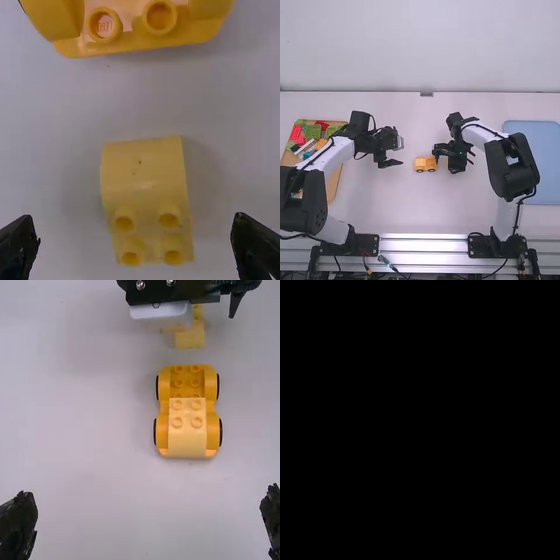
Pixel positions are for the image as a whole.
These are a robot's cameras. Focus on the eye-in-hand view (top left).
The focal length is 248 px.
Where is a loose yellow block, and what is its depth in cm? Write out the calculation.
Position in the image: (145, 165)
Edge pixels: (139, 140), (152, 263)
Span in pixels = sqrt((152 - 139)^2 + (263 - 140)^2) = 124 px
Real span: about 4.5 cm
Distance from the camera = focal length * real span / span in pixels = 248 * 4.5 / 124 = 9.0 cm
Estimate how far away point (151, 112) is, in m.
0.098
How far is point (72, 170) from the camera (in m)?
0.111
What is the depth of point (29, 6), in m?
0.062
